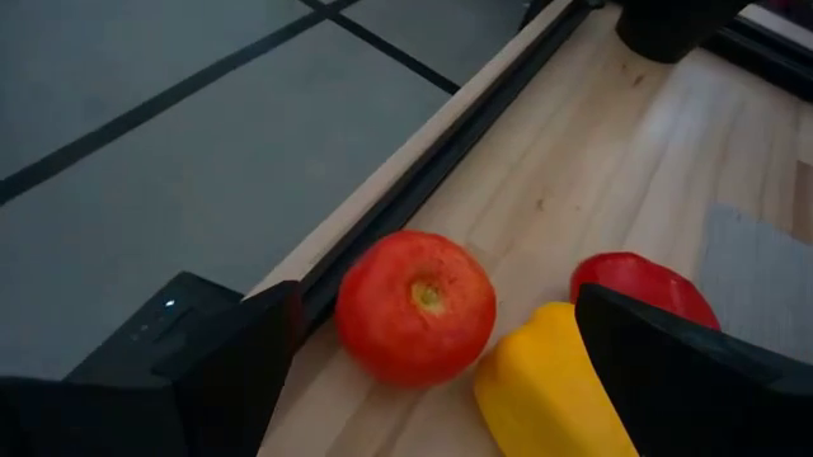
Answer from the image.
The Euclidean distance from the gripper fingertips to the yellow pepper is 0.082 meters.
The Euclidean distance from the gripper fingertips to the red tomato-like fruit at (416, 305) is 0.058 meters.
The Euclidean distance from the gripper fingertips to the red tomato at (630, 274) is 0.145 meters.
